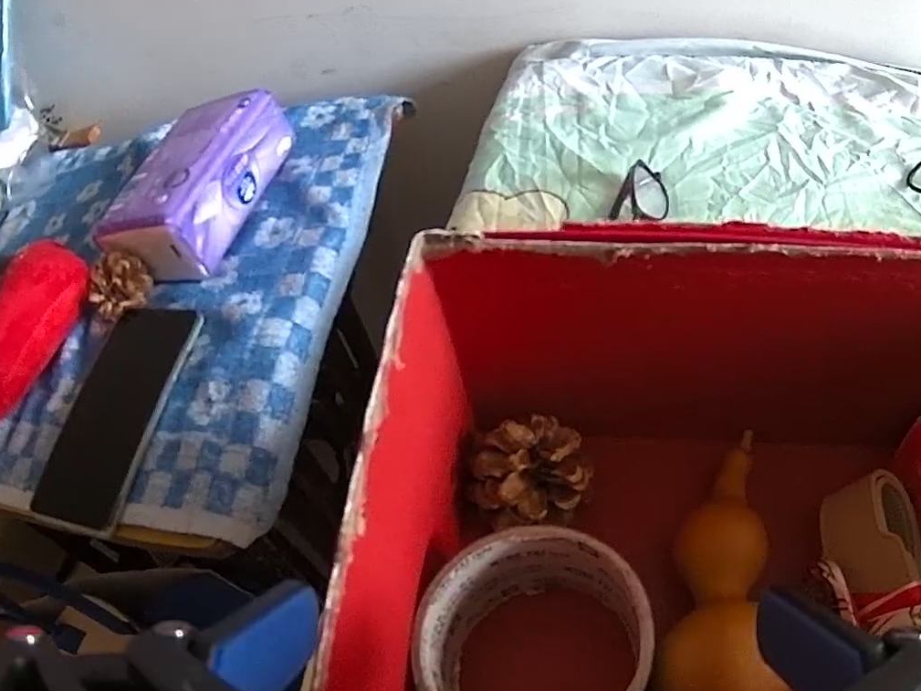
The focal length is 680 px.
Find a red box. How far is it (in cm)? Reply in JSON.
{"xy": [798, 329], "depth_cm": 24.8}
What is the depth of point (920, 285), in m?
0.220
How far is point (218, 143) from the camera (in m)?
0.431
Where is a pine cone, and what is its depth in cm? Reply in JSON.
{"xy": [530, 468], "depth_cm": 28.1}
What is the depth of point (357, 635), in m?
0.171
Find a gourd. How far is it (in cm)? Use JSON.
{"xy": [720, 622], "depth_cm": 22.4}
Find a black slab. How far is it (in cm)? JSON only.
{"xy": [118, 421], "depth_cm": 37.2}
